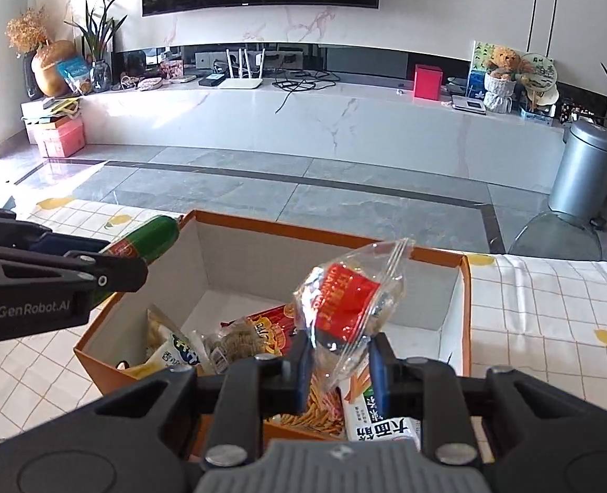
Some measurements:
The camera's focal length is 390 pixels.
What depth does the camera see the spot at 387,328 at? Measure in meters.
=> 0.43 m or so.
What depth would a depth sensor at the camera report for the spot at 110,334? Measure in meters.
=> The spot at 110,334 sits about 0.31 m away.
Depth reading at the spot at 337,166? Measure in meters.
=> Approximately 1.68 m.
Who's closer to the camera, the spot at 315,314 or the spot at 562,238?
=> The spot at 315,314 is closer to the camera.
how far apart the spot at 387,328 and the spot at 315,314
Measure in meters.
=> About 0.31 m, straight-line.
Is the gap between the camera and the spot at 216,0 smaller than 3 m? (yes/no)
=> yes
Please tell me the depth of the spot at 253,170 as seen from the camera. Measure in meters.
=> About 1.66 m.
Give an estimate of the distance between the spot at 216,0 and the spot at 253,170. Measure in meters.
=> I'd say 0.86 m.
